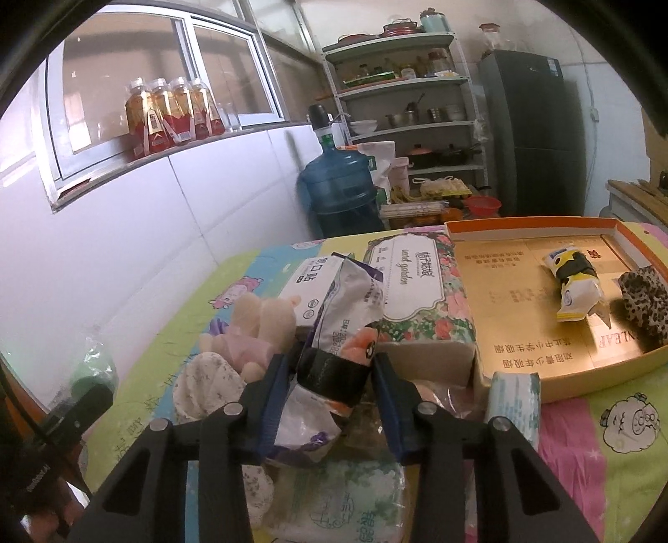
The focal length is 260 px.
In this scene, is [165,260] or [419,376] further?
[165,260]

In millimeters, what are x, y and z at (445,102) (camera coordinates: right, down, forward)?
(936, -1552, 1510)

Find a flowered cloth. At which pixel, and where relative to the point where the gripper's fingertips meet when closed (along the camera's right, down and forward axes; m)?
[209,384], offset (-0.068, 0.015, -0.006)

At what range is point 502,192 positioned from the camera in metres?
1.637

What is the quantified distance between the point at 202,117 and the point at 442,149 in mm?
1845

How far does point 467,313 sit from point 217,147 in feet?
2.098

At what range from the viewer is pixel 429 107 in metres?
1.580

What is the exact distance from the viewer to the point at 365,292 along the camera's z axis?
116mm

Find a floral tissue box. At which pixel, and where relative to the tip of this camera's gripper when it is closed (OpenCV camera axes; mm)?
(418,284), offset (57, -41, 36)

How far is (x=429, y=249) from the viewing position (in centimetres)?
20.0

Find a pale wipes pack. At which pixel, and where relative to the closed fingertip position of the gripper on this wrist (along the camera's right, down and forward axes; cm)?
(347, 501), offset (0.7, 7.0, -3.1)

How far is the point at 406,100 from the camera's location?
1591 millimetres

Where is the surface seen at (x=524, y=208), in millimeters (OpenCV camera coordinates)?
(1426, -618, 1422)

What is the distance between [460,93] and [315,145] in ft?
4.849

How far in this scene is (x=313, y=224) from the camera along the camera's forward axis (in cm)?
102.7

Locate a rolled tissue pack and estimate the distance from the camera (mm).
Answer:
(514,401), 85 mm

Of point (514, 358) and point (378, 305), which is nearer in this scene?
point (378, 305)

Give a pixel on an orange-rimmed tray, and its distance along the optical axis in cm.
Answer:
[522,364], 14.3 cm

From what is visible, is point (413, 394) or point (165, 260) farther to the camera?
point (165, 260)

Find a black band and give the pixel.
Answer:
(334, 374)

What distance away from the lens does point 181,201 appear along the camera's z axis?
1.390 ft

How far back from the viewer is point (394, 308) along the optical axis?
6.09 inches

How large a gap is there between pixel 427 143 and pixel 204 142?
1862 millimetres
